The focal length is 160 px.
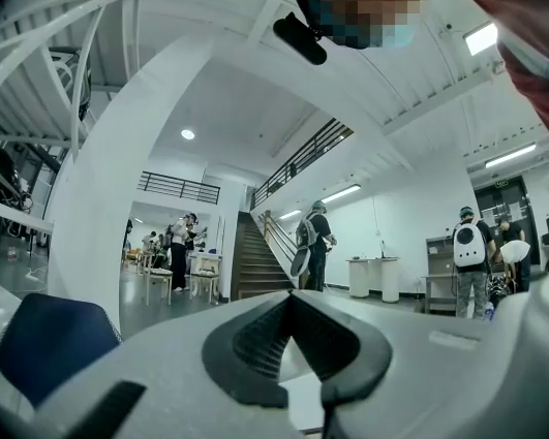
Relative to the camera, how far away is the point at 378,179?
292.8cm

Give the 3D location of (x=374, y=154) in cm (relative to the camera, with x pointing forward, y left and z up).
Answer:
(214.7, -162.5, 106.9)

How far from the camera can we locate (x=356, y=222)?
3.335 metres

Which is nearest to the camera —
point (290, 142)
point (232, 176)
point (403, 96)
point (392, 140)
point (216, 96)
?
point (403, 96)

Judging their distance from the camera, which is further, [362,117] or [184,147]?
[184,147]

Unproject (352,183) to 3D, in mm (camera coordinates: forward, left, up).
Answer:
(3388, -1829, 860)

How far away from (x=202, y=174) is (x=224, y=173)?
97.1 centimetres

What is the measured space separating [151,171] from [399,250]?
783.5 cm

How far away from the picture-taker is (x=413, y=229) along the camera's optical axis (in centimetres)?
222.2

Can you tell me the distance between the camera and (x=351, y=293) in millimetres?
2729

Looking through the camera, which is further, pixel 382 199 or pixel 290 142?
pixel 290 142

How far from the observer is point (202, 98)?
384.7 cm

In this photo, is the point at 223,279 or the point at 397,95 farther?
the point at 223,279

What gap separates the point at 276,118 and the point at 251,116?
2.716 ft

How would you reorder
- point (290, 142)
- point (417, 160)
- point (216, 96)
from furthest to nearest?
point (290, 142)
point (216, 96)
point (417, 160)

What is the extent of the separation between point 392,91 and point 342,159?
1.363 meters

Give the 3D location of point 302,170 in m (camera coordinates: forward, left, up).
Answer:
(3.458, -0.636, 1.122)

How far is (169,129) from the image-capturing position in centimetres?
477.1

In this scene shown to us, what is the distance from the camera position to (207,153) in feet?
19.914

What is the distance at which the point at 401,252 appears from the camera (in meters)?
2.358

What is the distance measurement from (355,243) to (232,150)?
18.620 ft

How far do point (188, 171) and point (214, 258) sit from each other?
479.9 centimetres

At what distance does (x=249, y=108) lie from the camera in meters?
4.324
